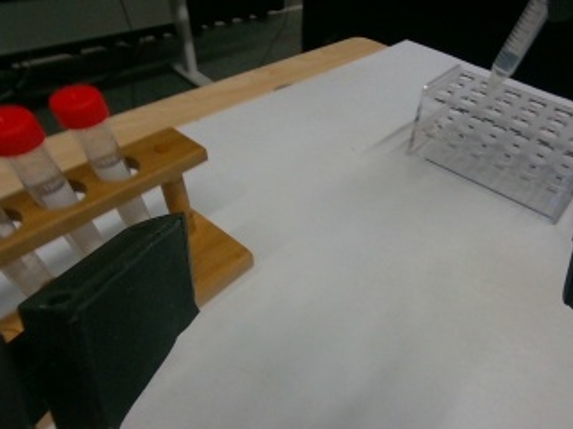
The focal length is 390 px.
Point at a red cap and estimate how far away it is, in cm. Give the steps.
Pixel: (77, 102)
Endpoints: (72, 86), (85, 127)
Span in pixels = sqrt((85 - 72)**2 + (127 - 86)**2) = 43 px
True span ~ 2.0 cm
Depth = focal length * true span / span in pixels = 390 * 2.0 / 43 = 18.1 cm
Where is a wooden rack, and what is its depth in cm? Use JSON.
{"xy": [163, 154], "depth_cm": 22.4}
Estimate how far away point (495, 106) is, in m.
0.347
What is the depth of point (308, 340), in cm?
24.0
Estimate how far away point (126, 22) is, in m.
1.506
